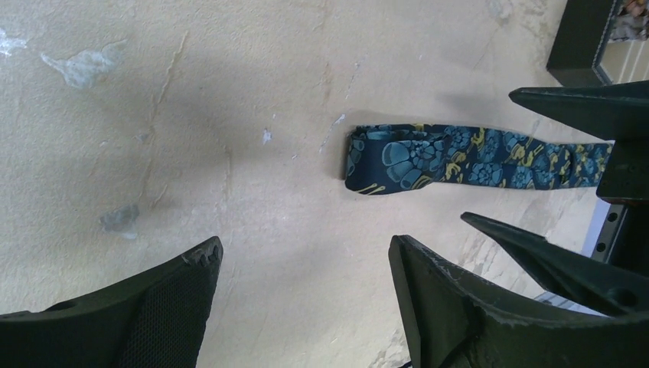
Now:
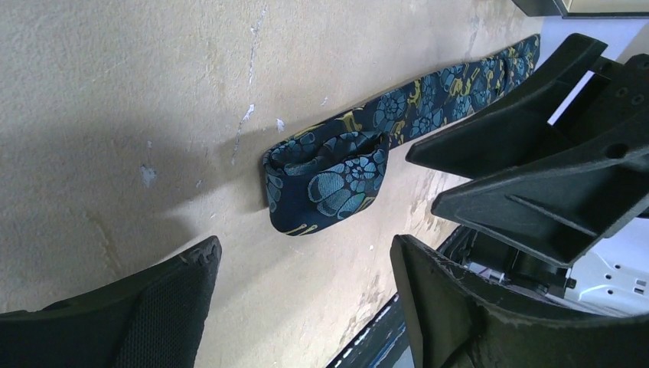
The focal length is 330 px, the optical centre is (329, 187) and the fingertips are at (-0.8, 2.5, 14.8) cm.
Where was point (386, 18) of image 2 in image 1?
[456, 84]
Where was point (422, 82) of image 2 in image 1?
[487, 131]
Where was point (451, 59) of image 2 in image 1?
[514, 131]
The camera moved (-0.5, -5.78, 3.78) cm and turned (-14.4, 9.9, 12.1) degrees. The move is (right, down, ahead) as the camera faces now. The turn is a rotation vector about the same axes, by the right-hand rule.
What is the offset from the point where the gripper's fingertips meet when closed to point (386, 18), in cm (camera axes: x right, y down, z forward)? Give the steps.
In image 1: (456, 84)
Lens distortion: small
With the camera's turn undone = (456, 84) rotated by (14.4, -9.9, -12.1) degrees = (371, -31)
Disparity in y = -31 - 18 = -49 px
Pixels from centre = -31 - 187 = -218 px
Depth = (focal length · move down - pixels from centre · move ahead) / disparity = (330 · (-5.78) - (-218) · 3.78) / (-49) = (-1907.4 - (-824.04)) / (-49) = -1083.36 / (-49) = 22.1 cm
Right of the camera = (x - centre x) · depth / focal length = (386 - 329) · 22.1 / 330 = 3.8 cm
Down from the camera = (y - centre y) · depth / focal length = (18 - 187) · 22.1 / 330 = -11.3 cm
Offset = (right, down, depth) - fingertips = (3.8, -11.3, 22.1) - (-0.8, 2.5, 14.8) = (4.6, -13.8, 7.3) cm
Between the fingers? no
